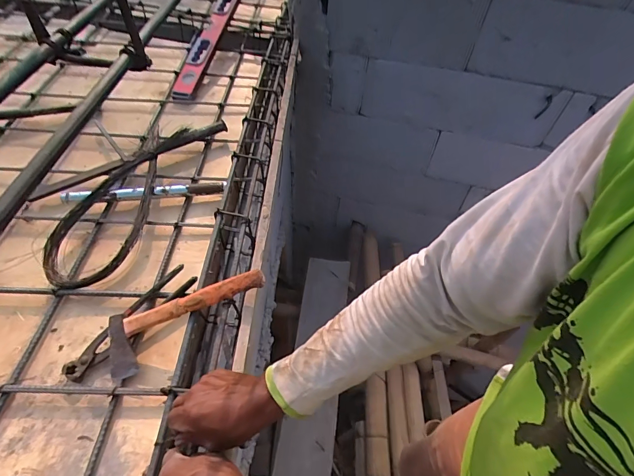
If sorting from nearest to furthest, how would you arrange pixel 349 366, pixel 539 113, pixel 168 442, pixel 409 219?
pixel 349 366
pixel 168 442
pixel 539 113
pixel 409 219

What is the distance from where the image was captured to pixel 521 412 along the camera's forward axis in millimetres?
263

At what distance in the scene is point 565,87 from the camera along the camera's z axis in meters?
1.11

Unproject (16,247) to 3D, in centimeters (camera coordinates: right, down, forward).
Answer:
(-58.1, 1.9, 69.3)

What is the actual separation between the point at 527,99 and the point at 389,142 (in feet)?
1.54

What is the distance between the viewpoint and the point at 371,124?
1341 mm

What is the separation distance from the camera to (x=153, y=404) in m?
0.52

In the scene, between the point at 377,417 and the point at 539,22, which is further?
the point at 377,417

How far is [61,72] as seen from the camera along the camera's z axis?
1.08m

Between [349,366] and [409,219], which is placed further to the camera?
[409,219]

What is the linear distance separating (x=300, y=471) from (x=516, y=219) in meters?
1.12

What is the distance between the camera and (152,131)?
2.780 ft

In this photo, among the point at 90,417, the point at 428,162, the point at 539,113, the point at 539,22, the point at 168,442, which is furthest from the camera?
the point at 428,162

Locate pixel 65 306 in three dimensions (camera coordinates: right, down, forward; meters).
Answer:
(-0.427, 0.115, 0.608)

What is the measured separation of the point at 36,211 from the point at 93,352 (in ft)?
1.25

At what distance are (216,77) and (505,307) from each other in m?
1.09

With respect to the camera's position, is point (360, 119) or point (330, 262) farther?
point (330, 262)

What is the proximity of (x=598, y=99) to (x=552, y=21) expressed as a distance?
304 mm

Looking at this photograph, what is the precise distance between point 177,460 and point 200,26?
1377 mm

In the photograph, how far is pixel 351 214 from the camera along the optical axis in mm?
1736

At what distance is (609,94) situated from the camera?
3.645 feet

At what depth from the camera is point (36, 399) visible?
520mm

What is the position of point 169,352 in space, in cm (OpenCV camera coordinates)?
(-23.4, 18.1, 56.8)
